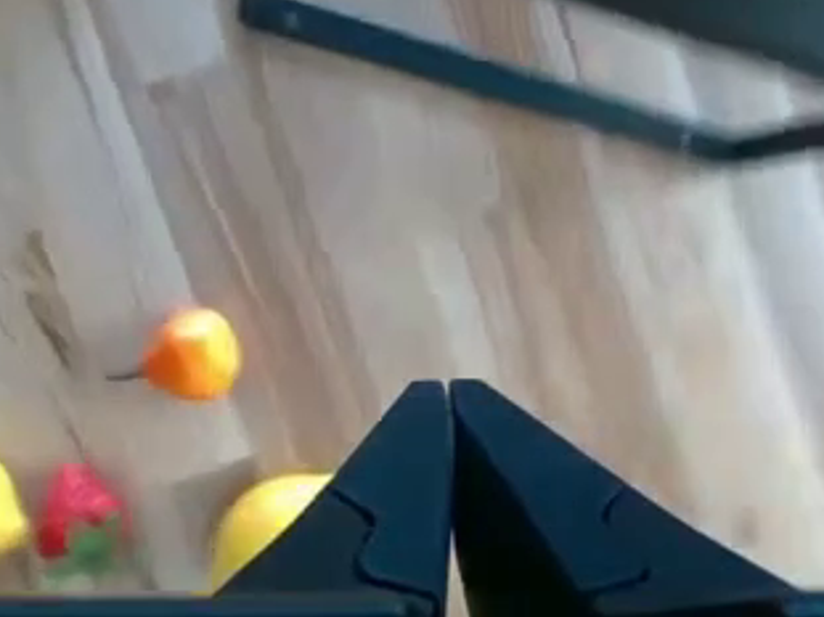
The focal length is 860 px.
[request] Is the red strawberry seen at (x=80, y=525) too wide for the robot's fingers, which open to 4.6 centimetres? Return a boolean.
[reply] false
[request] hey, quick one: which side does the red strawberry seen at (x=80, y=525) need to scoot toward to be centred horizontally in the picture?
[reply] right
